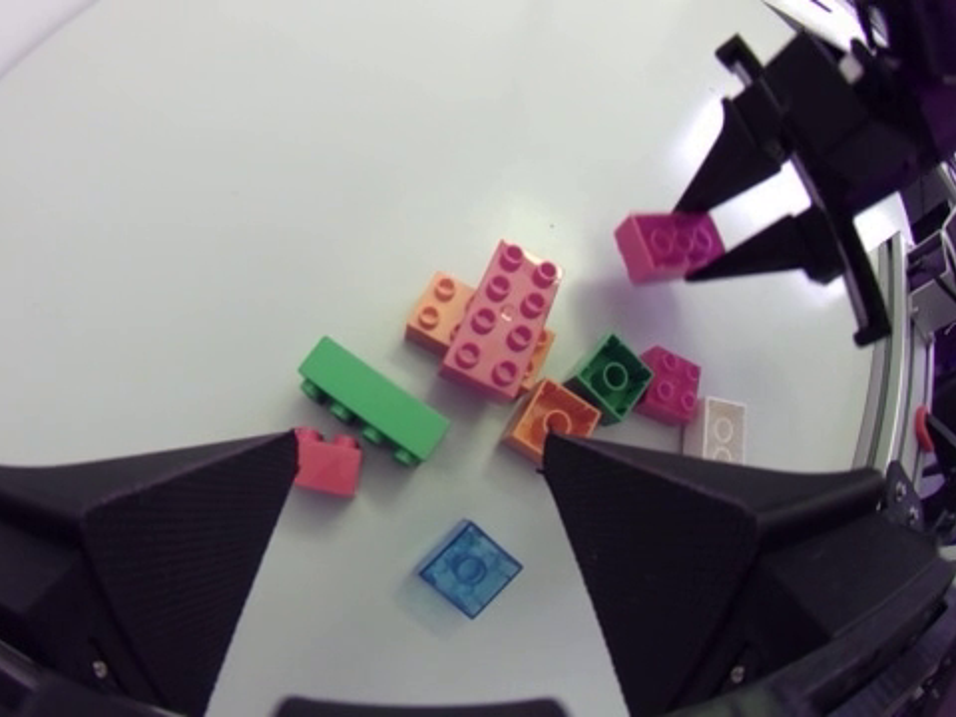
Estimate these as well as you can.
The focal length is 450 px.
1. Tell me the actual length of the long green brick at (x=373, y=399). [cm]
6.3
2. At which pixel can you see a magenta brick, and how far away, in cm?
(x=668, y=243), 19.7 centimetres
3. At which pixel can you see a big pink brick, and how far away, in cm?
(x=502, y=317), 18.0 centimetres
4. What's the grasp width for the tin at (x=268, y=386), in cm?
tin not visible
